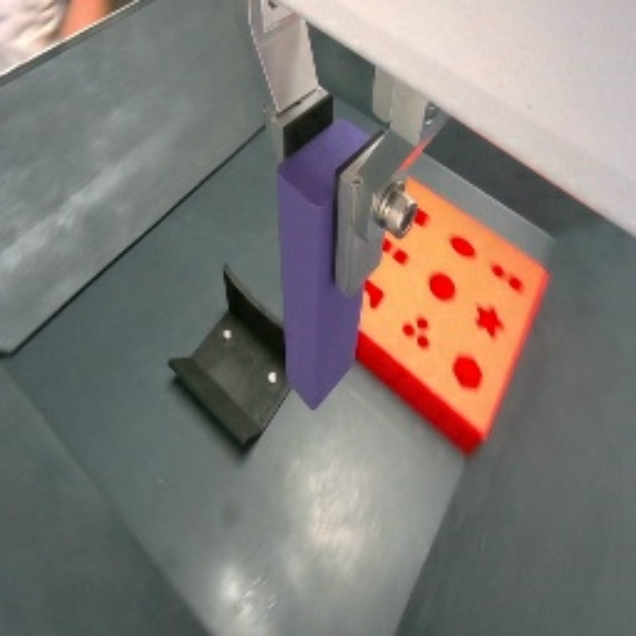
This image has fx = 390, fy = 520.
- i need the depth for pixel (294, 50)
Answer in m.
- 0.132 m from the camera.
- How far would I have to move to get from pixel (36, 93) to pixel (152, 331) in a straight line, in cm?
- Best guess: 27.5 cm.
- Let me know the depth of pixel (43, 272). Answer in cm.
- 49.6 cm from the camera.
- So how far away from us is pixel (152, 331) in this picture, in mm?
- I'd estimate 508 mm.
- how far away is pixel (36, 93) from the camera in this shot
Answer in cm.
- About 49.6 cm.
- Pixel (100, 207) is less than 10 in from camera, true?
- no
